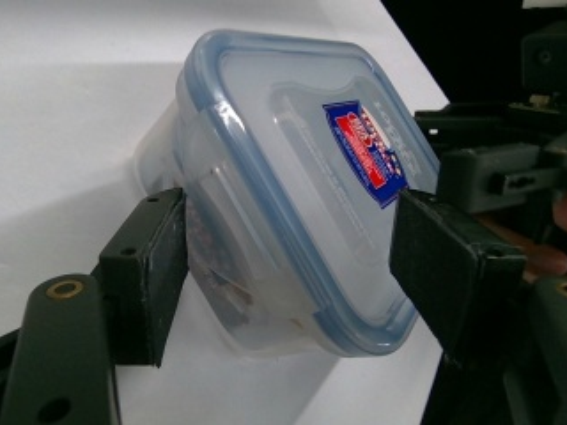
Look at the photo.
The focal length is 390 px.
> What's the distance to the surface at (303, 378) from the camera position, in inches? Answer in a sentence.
The camera sees the surface at (303, 378) at a depth of 6 inches.
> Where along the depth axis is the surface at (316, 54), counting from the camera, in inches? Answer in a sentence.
The distance between the lens and the surface at (316, 54) is 5 inches.
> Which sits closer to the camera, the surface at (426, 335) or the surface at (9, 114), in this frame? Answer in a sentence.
Of the surface at (426, 335) and the surface at (9, 114), nearest the camera position is the surface at (9, 114).
